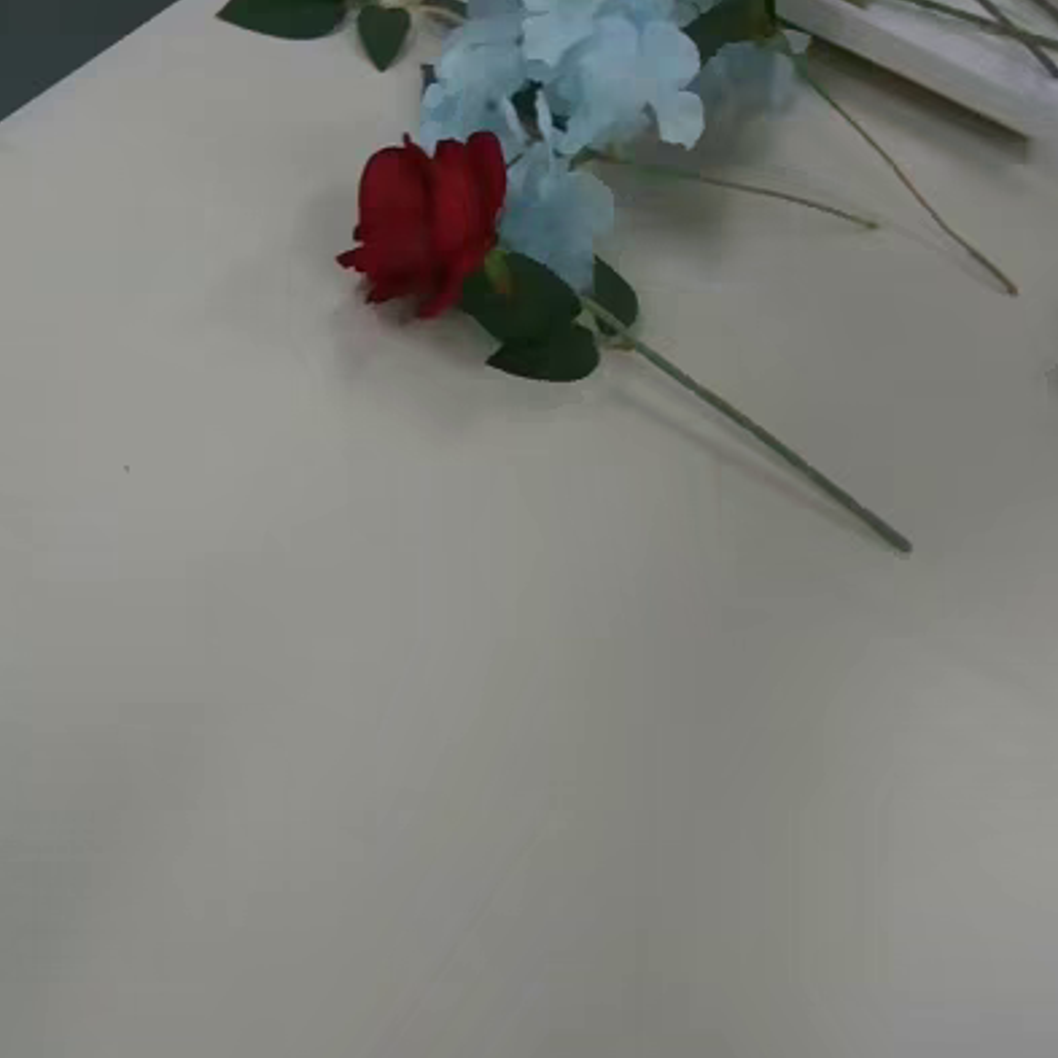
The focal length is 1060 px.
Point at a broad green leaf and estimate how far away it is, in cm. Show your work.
Position in the image: (278, 1)
Edge pixels: (230, 4), (345, 4)
Size in the image = 345 - 230 = 115 px
True size ≈ 6.8 cm
Depth = focal length · true size / size in the image = 1060 · 6.8 / 115 = 62.7 cm
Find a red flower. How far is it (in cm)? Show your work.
Position in the image: (424, 227)
Edge pixels: (404, 294), (447, 141)
Size in the image = √((447 - 404)² + (294 - 141)²) = 159 px
True size ≈ 7.0 cm
Depth = focal length · true size / size in the image = 1060 · 7.0 / 159 = 46.7 cm
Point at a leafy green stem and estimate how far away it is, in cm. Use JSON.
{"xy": [607, 319], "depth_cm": 52.8}
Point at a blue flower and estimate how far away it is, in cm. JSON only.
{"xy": [558, 216], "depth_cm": 51.3}
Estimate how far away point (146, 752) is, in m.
0.386
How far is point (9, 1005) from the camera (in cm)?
33.6
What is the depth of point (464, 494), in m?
0.475
